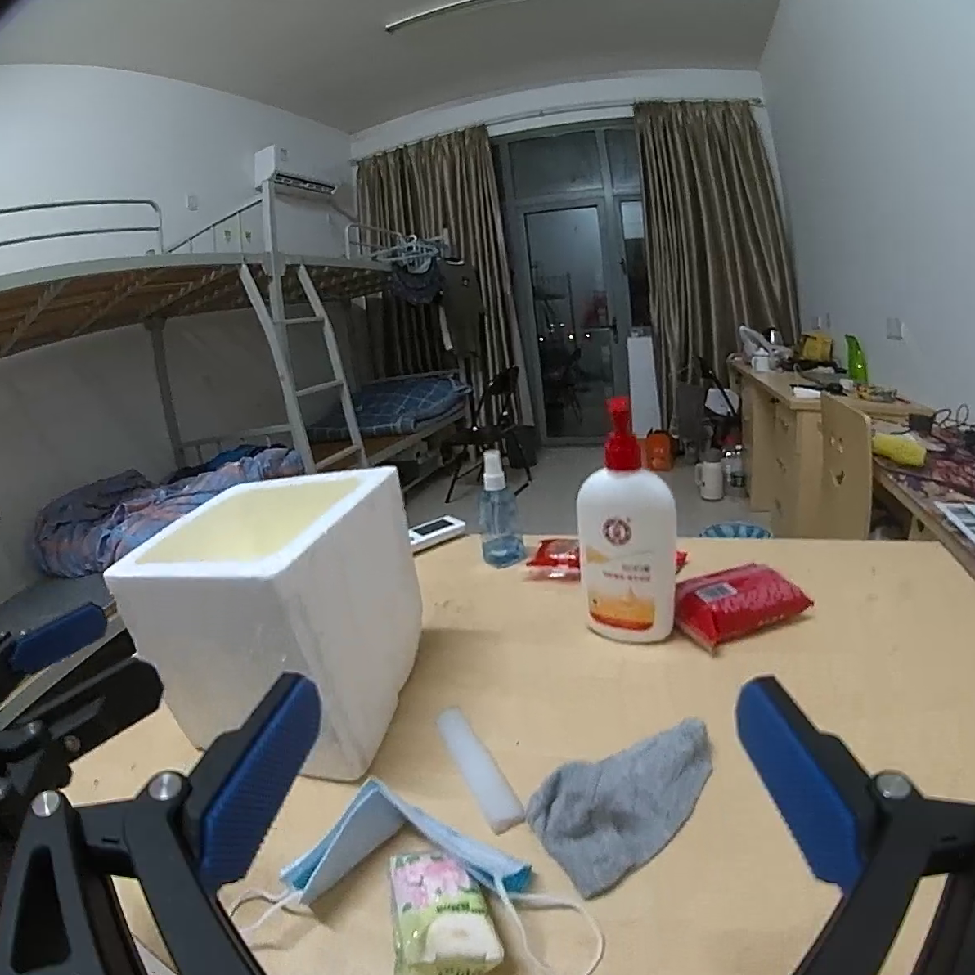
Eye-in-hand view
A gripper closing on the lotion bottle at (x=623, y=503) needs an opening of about 76 mm.
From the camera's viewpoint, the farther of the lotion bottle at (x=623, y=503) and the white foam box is the lotion bottle.
